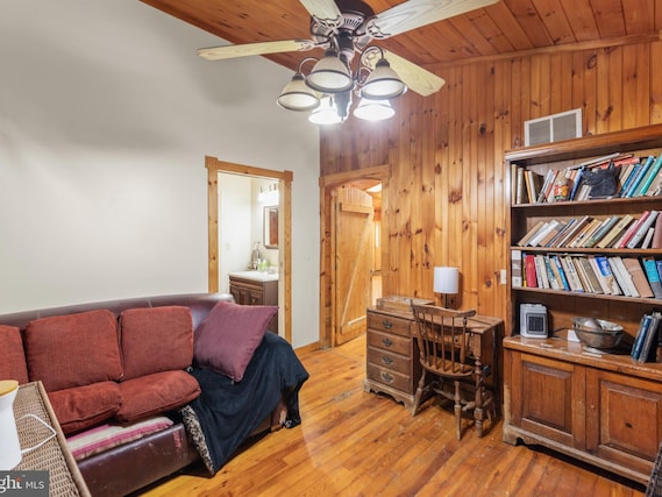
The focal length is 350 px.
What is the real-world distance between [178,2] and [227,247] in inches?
122

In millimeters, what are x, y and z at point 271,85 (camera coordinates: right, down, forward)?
(-639, -1765, 3786)

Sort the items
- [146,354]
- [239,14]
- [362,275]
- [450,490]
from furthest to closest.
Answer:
[362,275] → [239,14] → [146,354] → [450,490]

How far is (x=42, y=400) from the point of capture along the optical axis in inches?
53.4

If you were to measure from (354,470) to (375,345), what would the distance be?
1.12 meters

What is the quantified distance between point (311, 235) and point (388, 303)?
146cm

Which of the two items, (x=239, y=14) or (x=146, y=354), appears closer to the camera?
(x=146, y=354)

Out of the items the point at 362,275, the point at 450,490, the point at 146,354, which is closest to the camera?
the point at 450,490

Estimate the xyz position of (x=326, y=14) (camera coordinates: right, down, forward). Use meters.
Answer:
(-0.02, -0.99, 1.47)

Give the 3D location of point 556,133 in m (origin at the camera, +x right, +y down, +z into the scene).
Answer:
(1.61, -0.82, 2.43)

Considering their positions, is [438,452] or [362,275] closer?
[438,452]

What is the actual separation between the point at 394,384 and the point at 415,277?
1.00m

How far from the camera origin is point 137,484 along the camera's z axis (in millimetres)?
1889

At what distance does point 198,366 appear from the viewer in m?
2.52

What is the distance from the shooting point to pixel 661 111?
2.06m

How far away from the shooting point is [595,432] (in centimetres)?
197

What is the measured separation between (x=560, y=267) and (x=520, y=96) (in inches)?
53.0

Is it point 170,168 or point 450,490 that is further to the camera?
point 170,168

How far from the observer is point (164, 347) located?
2.40 m

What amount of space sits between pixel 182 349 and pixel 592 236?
9.23ft

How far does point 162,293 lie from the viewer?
3070 millimetres

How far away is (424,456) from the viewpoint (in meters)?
2.20

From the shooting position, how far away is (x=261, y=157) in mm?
3715
